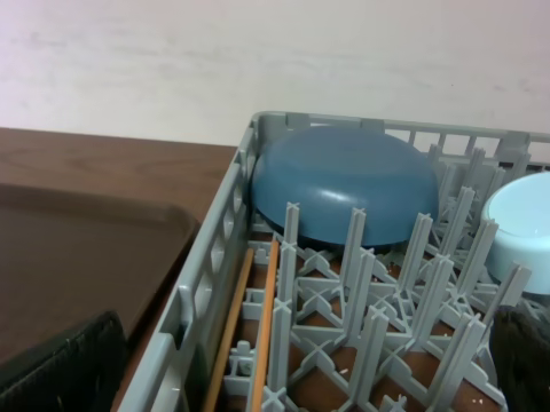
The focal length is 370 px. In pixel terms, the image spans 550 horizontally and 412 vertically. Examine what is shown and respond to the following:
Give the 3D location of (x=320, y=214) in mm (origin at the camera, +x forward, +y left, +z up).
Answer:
(313, -39, -7)

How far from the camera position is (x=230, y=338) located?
0.267m

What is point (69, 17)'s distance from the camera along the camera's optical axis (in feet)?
1.807

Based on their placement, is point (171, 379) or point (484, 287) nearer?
point (171, 379)

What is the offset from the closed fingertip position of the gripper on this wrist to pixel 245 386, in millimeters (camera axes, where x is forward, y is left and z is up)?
(151, 25, -84)

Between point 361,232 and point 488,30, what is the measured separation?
1.301 ft

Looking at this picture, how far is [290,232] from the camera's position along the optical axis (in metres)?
0.303

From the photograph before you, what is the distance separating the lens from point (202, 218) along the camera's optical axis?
1.433 feet

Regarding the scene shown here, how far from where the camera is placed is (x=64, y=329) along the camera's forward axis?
0.975 feet

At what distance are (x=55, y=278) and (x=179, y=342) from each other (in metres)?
0.206

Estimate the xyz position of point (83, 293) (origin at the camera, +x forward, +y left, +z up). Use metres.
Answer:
(0.330, 0.164, -0.075)

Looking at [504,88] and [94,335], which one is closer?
[94,335]

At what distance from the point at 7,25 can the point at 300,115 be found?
46.1cm

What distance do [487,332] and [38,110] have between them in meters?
0.700

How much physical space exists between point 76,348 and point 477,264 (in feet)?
1.008

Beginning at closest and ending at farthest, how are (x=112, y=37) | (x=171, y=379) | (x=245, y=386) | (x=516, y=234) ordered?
(x=171, y=379) → (x=245, y=386) → (x=516, y=234) → (x=112, y=37)

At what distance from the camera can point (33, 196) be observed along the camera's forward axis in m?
0.447

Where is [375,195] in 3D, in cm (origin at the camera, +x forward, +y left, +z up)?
(31.0, -8.5, 0.9)

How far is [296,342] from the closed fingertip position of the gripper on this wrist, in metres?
0.195

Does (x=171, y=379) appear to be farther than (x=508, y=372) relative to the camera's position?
Yes

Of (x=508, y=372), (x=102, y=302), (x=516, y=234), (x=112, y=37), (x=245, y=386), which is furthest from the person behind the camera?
(x=112, y=37)

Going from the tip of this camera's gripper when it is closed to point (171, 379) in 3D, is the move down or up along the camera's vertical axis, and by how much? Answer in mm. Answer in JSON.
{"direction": "down", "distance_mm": 47}

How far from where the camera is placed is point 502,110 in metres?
0.538

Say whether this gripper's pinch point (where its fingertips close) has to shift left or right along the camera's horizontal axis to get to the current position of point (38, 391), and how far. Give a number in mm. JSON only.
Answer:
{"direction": "left", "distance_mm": 49}

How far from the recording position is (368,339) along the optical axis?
20.5cm

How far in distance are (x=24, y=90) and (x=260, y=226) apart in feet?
1.594

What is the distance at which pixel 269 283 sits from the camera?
308 millimetres
